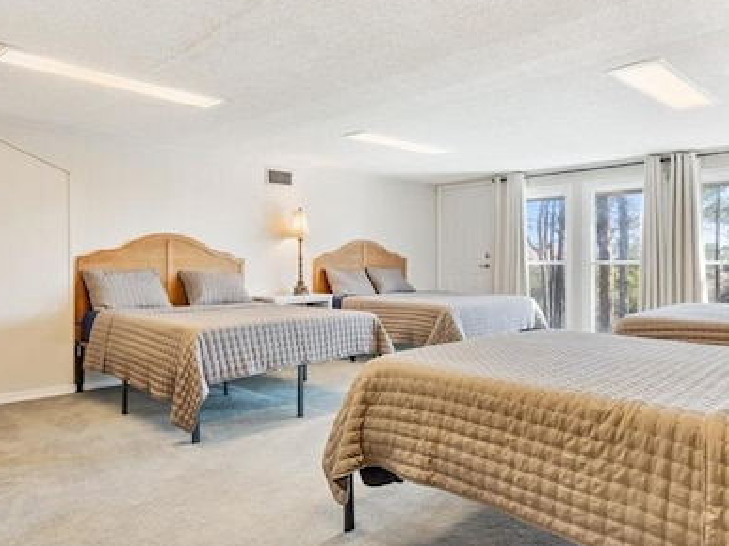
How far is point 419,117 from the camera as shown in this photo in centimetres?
418

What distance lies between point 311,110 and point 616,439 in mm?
3230

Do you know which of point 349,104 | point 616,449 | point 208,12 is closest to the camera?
point 616,449

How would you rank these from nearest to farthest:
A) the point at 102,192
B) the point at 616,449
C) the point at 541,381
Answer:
1. the point at 616,449
2. the point at 541,381
3. the point at 102,192

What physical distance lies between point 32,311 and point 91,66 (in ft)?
7.54

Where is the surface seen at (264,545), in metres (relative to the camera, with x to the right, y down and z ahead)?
(-0.36, 1.02, 2.18)

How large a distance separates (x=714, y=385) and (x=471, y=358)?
0.84 metres

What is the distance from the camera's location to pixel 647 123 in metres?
4.13

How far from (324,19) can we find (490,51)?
85 cm

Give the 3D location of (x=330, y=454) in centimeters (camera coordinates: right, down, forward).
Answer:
(-12, 70, 219)

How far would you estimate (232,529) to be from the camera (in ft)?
7.59

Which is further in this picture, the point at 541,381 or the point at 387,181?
the point at 387,181

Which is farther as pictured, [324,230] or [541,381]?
[324,230]

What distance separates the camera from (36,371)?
4692mm

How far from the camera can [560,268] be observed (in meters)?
6.68

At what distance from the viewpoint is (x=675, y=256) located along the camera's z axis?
5238mm

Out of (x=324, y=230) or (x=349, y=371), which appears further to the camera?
(x=324, y=230)

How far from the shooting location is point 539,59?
2.85 metres

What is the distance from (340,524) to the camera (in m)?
2.31

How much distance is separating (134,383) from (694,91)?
13.4ft

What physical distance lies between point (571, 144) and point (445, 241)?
302 centimetres

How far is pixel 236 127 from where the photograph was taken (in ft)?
14.9

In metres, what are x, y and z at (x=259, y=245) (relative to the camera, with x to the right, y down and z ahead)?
(-1.07, -0.29, 6.06)
